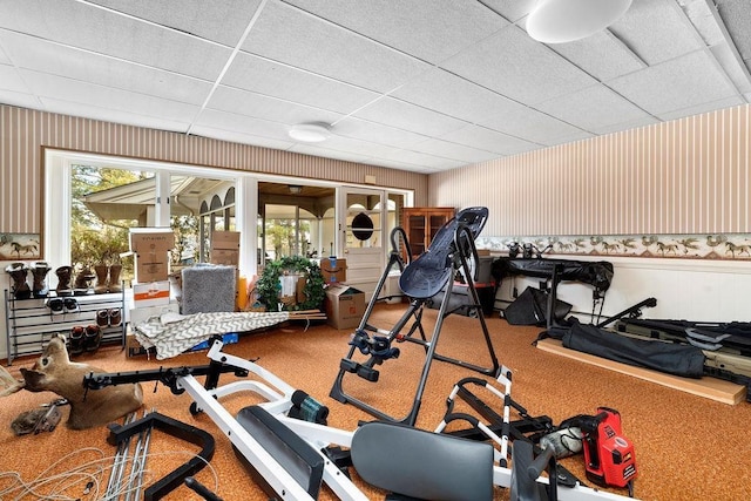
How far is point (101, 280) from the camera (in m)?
3.682
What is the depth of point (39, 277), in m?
3.180
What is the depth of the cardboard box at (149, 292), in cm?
342.8
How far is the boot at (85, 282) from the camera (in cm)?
354.1
